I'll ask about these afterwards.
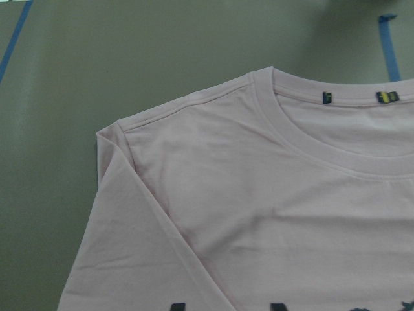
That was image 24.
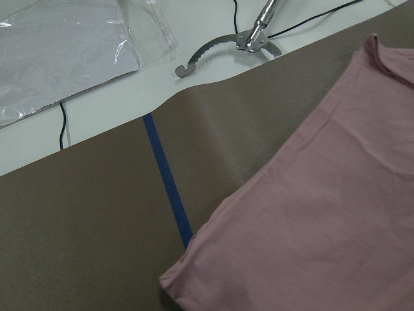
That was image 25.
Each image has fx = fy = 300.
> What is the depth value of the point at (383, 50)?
About 0.303 m.
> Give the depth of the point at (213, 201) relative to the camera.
About 0.260 m.
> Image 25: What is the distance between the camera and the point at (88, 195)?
About 0.289 m.
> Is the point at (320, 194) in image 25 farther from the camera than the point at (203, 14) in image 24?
No.
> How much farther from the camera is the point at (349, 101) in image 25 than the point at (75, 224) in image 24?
0.037 m.
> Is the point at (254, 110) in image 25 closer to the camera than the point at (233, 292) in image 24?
No.
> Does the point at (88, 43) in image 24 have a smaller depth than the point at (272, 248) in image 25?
No.
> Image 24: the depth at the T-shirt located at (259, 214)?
About 0.234 m.
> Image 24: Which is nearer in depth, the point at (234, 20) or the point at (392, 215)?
The point at (392, 215).
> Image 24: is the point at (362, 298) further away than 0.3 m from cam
No.
